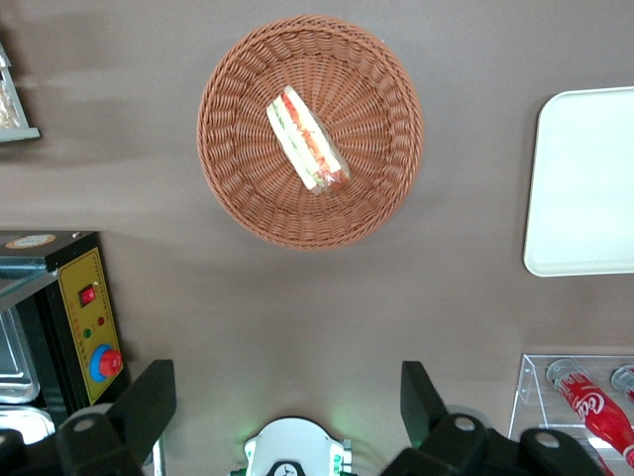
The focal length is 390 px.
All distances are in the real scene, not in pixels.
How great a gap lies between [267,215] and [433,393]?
46.2cm

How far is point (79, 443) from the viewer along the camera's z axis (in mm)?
97

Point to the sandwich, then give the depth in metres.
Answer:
(308, 140), 0.453 metres

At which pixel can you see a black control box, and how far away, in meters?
[85,316], 0.581 meters

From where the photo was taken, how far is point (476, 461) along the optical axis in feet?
0.305

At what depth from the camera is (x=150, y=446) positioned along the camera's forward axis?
4.99 inches

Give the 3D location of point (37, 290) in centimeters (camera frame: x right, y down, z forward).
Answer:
(-36.2, 6.0, 48.9)

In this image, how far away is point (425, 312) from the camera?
62.8cm

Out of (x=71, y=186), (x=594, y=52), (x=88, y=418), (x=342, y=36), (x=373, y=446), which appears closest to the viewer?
(x=88, y=418)

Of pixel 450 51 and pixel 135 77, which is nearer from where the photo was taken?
pixel 450 51

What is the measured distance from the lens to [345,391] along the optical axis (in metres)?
0.690

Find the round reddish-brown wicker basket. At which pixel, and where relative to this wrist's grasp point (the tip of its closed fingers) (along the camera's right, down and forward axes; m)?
(239, 188), offset (-0.103, -0.130, 0.387)

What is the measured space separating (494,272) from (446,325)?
0.117 metres

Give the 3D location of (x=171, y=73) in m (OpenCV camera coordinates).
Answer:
(-0.205, -0.235, 0.530)

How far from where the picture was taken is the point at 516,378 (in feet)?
2.165

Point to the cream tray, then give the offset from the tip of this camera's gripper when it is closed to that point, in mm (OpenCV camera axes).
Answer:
(584, 178), offset (388, -145, 378)

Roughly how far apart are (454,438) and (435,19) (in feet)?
1.737

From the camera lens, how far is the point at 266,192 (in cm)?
56.6

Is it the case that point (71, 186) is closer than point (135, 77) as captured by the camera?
No

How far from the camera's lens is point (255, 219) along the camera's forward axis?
54.7cm

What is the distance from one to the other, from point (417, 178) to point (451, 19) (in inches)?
8.09
